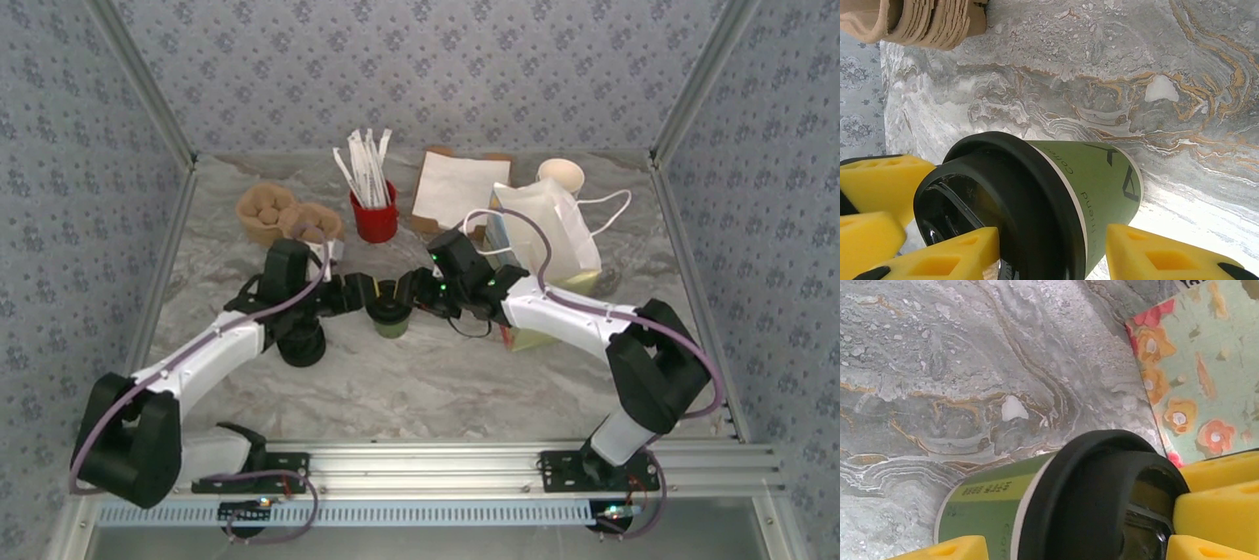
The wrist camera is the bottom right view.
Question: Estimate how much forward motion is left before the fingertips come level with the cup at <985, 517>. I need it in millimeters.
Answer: 40 mm.

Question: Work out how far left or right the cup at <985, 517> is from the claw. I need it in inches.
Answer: Left by 1.5 in.

